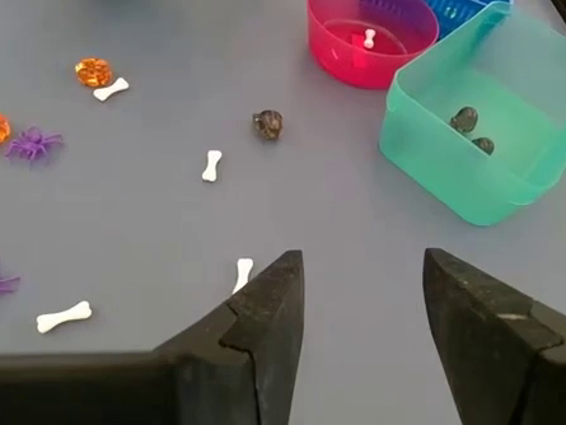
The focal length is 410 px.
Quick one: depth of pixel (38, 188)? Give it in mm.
271mm.
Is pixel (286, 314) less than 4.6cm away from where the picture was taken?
No.
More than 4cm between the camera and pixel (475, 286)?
Yes.
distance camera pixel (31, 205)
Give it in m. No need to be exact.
0.26m.
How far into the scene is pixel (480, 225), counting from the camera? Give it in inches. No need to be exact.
12in.
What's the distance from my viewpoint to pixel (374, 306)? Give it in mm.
255mm.
